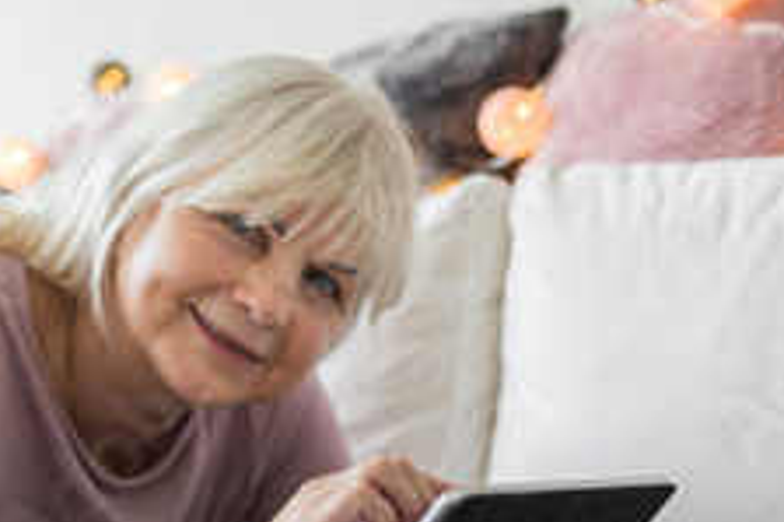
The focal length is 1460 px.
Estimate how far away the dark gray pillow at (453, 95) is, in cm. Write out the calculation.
Edge pixels: (352, 75), (566, 8)
Real size ≈ 27.0 cm
Size in the image = √((566 − 352)² + (75 − 8)²) = 224 px
Depth = focal length × real size / size in the image = 1460 × 27.0 / 224 = 176.0 cm
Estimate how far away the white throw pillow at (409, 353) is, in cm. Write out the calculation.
Edge pixels: (477, 174), (451, 483)
Real size ≈ 30.7 cm
Size in the image = √((477 − 451)² + (483 − 174)²) = 310 px
Depth = focal length × real size / size in the image = 1460 × 30.7 / 310 = 144.6 cm
